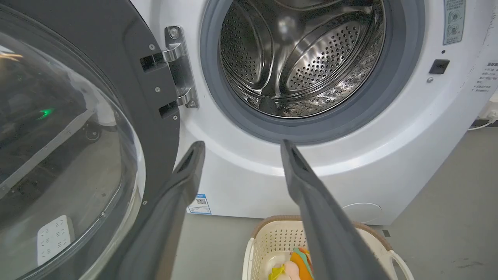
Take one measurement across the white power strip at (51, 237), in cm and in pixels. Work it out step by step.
Physical size: about 4.6 cm
Edge pixels: (43, 225), (60, 251)
Apparent size = sqrt((60 - 43)^2 + (251 - 225)^2) = 31 px
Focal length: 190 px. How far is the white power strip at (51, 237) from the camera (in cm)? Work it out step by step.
Distance = focal length * physical size / apparent size = 190 * 4.6 / 31 = 28.2 cm
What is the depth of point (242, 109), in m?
0.411
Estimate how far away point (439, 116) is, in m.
0.322
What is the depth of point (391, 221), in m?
0.543
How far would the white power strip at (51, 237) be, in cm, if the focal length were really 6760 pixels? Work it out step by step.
Distance = focal length * physical size / apparent size = 6760 * 4.6 / 31 = 1003.1 cm
